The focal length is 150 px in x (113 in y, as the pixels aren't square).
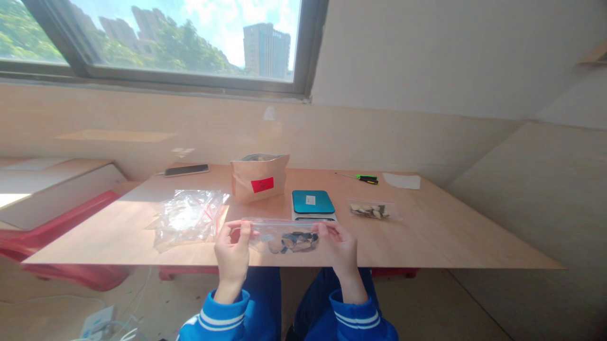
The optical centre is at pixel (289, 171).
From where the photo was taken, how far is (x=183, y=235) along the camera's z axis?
1.247 ft

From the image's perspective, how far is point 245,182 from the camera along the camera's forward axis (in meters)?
0.44

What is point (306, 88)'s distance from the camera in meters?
0.53

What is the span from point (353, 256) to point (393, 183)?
0.56 metres

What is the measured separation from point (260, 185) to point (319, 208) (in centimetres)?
20.5

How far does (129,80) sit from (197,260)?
735mm

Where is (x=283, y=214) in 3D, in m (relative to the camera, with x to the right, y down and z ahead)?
(-0.020, 0.177, 0.469)

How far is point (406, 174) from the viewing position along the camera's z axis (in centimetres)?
75.6

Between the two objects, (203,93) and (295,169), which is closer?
(203,93)

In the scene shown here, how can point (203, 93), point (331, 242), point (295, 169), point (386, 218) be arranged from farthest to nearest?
point (295, 169) → point (203, 93) → point (386, 218) → point (331, 242)

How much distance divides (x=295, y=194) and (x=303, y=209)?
0.08 meters

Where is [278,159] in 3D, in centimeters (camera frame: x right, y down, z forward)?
(-3.2, -4.5, 41.3)

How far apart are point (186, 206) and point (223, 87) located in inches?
21.00

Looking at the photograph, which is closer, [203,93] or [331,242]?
[331,242]

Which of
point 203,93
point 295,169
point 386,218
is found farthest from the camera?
point 295,169

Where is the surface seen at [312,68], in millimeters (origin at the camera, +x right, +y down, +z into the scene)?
(74, -444, 488)

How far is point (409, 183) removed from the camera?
68.1 cm

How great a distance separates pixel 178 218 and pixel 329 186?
0.52 metres

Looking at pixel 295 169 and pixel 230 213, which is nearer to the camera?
pixel 230 213

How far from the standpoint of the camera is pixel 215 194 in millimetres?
496

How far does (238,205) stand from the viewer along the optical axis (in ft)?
1.65

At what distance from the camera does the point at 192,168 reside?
67.4 cm

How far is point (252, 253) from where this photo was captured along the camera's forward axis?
356 millimetres
